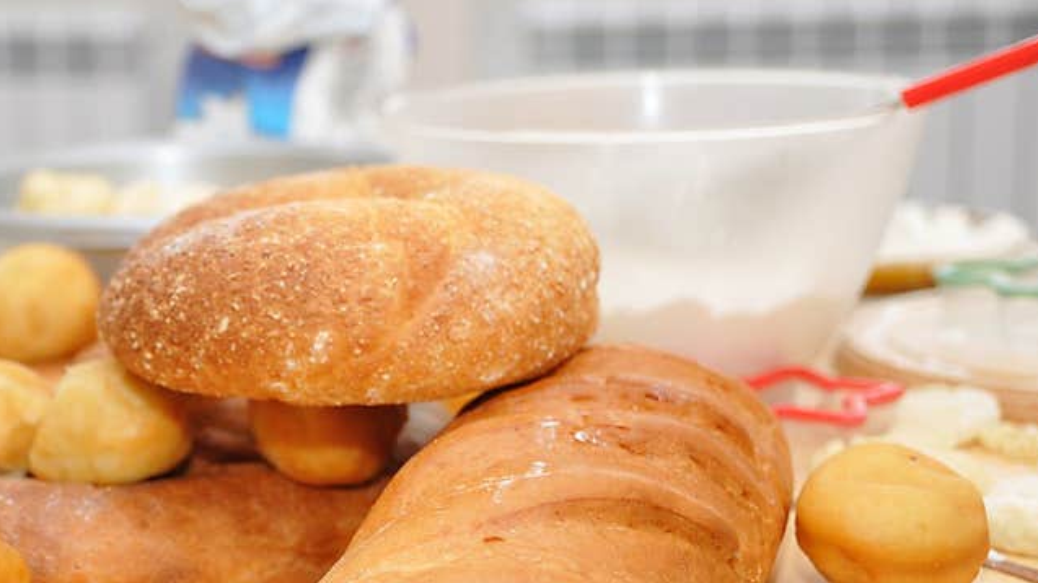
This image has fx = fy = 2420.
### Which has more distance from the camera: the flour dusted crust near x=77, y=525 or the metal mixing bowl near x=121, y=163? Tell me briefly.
Farther: the metal mixing bowl

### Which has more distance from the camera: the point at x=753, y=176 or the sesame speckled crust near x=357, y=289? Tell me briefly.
Farther: the point at x=753, y=176

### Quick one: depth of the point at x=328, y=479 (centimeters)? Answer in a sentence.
The depth is 103.3 centimetres.

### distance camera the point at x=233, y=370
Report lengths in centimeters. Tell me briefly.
Around 96.3 centimetres.

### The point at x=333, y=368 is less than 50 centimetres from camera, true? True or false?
False

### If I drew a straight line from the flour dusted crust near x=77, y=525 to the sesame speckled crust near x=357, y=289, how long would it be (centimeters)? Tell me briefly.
15.6 centimetres

